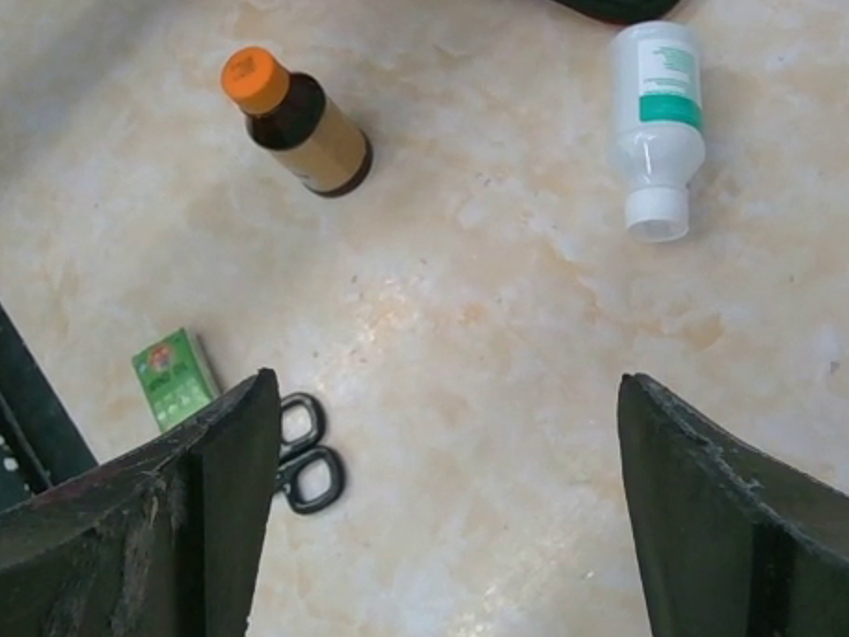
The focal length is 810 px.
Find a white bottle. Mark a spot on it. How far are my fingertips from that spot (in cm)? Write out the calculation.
Where the fingertips would meet: at (448, 392), depth ≈ 14.9 cm
White bottle: at (658, 144), depth ≈ 36.4 cm
Forward = object depth - fingertip depth = 36.4 - 14.9 = 21.5 cm
Right of the fingertips ≈ 8.9 cm
Down from the fingertips ≈ -8.2 cm
Total distance = √(forward² + right² + down²) = √(21.5² + 8.9² + (-8.2)²) = 24.7 cm
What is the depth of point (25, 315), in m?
0.503
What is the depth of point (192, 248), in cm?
48.0
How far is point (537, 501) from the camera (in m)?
0.371
